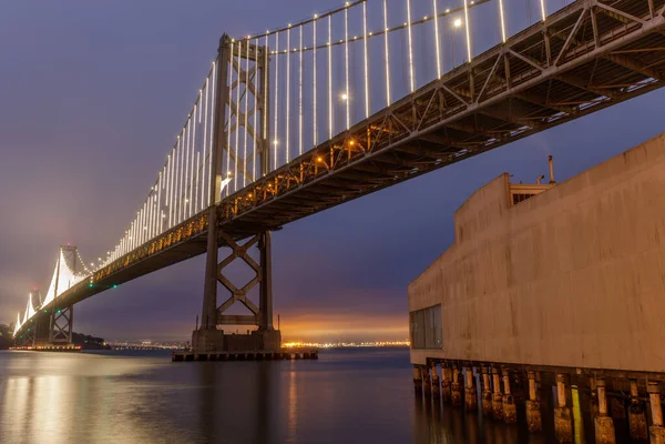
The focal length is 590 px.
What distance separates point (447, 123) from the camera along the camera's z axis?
3005cm

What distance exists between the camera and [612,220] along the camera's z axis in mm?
12555

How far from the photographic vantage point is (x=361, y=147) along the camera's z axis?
126 feet

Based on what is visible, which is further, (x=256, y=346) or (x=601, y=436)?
(x=256, y=346)

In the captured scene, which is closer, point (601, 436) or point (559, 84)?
point (601, 436)

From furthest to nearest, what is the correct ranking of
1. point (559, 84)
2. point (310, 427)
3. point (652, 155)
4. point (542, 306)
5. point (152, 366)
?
point (152, 366) → point (559, 84) → point (310, 427) → point (542, 306) → point (652, 155)

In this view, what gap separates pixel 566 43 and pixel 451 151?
1356cm

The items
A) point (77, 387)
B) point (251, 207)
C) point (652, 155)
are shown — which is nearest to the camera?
point (652, 155)

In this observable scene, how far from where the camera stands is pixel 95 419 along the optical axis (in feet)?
71.9

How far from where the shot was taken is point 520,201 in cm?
1802

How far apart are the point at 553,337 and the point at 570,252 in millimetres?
2331

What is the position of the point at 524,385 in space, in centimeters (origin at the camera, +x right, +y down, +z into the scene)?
(768, 653, 2377)

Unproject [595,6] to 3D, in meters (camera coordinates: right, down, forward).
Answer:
(9.42, -7.71, 21.28)

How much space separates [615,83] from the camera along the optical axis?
24.9m

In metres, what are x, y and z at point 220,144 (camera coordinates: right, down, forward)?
(-12.71, -8.70, 67.19)

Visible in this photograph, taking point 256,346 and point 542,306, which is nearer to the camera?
point 542,306

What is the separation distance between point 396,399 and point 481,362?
37.3ft

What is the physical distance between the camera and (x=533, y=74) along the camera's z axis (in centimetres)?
2555

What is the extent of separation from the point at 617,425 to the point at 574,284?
21.7 feet

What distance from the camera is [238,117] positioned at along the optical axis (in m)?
68.2

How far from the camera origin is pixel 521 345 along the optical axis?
16547mm

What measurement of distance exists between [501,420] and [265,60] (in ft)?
195

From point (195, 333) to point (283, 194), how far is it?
2096 cm
